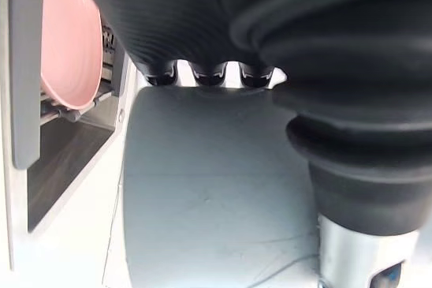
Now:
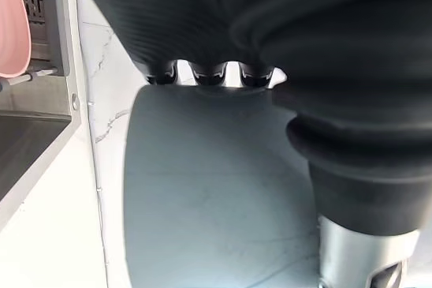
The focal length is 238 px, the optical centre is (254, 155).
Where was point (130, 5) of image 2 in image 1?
on the gripper
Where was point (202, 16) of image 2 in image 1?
on the gripper
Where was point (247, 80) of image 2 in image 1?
on the gripper
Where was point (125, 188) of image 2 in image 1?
on the gripper
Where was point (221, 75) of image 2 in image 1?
on the gripper
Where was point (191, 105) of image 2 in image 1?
on the gripper
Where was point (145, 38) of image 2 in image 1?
on the gripper
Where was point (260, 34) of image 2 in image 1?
on the gripper
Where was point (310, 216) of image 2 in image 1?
moved
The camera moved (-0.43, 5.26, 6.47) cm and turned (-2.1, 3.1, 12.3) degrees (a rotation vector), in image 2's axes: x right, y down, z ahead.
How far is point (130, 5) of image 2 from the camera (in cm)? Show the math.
Same point in image 1: it moves with the camera, so can't triangulate
Estimated depth ≈ 6.9 cm
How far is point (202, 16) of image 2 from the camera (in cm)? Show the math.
Same point in image 1: it moves with the camera, so can't triangulate
Estimated depth ≈ 7.2 cm
